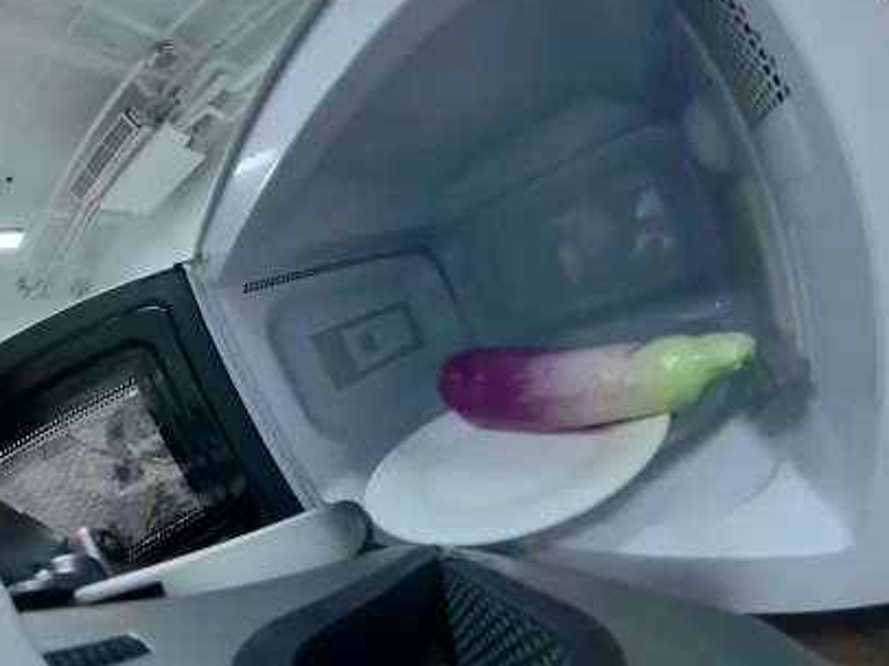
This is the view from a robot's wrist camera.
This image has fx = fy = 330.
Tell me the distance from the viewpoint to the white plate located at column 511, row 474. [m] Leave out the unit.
0.147
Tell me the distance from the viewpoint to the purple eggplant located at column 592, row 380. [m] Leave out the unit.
0.142
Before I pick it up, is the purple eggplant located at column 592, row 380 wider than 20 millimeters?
Yes.
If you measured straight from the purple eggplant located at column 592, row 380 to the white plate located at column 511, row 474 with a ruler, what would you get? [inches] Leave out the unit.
2.2
